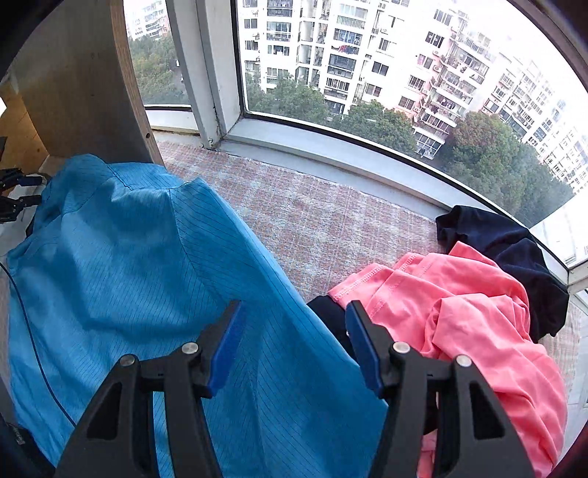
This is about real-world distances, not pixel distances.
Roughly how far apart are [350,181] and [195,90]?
0.23 meters

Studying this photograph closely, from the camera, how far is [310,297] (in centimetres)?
23.6

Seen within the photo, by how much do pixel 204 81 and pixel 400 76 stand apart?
224 millimetres

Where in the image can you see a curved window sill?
(349, 154)

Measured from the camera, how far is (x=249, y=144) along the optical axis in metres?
0.30

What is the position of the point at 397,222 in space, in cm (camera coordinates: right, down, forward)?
(13.2, -2.9, 27.4)

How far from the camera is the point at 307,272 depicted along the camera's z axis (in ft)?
0.81

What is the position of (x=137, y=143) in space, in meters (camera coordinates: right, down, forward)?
(-0.195, -0.124, 0.208)

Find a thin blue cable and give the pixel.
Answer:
(33, 338)

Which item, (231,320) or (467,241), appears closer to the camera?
(231,320)

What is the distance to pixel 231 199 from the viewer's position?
0.906 feet

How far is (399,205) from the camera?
28.4 centimetres

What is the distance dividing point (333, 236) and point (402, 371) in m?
0.21

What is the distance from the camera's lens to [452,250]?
228 mm

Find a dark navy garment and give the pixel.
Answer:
(507,243)

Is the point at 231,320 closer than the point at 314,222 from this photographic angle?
Yes

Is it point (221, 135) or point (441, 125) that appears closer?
point (441, 125)

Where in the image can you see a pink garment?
(478, 316)

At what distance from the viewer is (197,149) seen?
1.012 ft

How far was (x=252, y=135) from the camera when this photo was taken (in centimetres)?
29.6

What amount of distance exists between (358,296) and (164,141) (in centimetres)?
38.4
